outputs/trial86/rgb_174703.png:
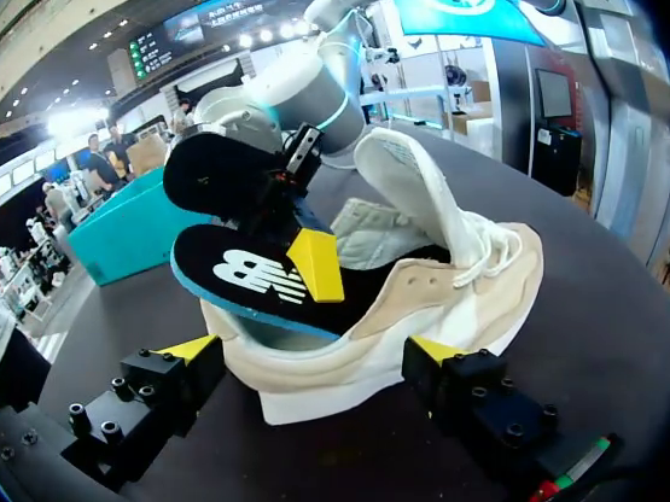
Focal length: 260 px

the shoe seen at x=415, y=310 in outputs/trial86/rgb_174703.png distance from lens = 12.6 cm.
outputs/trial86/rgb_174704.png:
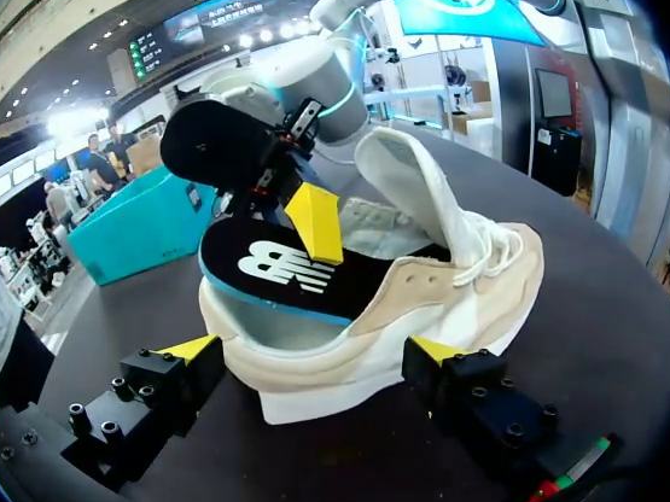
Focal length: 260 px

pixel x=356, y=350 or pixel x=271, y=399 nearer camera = Pixel x=356, y=350.
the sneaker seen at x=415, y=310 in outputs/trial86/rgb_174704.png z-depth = 12.4 cm.
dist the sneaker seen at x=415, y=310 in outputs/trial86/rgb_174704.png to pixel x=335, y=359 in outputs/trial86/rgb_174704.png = 4.7 cm.
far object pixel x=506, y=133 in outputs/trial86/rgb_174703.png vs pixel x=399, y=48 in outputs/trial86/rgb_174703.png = Pixel x=399, y=48 in outputs/trial86/rgb_174703.png.
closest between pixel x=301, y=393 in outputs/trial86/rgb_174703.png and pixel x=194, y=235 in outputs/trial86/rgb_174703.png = Pixel x=194, y=235 in outputs/trial86/rgb_174703.png.
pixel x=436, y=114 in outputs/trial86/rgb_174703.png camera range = 334.2 cm.
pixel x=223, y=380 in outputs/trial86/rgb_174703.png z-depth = 20.1 cm.
